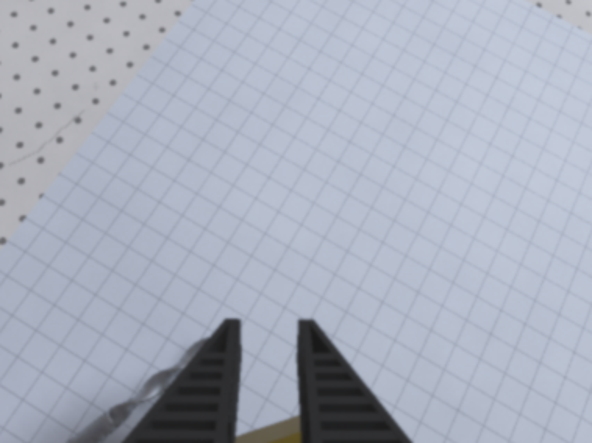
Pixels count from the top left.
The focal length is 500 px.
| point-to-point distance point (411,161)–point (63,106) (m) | 0.138 |
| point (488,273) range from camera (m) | 0.190 |
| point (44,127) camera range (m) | 0.186 |
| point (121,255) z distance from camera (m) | 0.176 |
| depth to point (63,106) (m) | 0.188 |
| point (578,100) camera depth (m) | 0.214 |
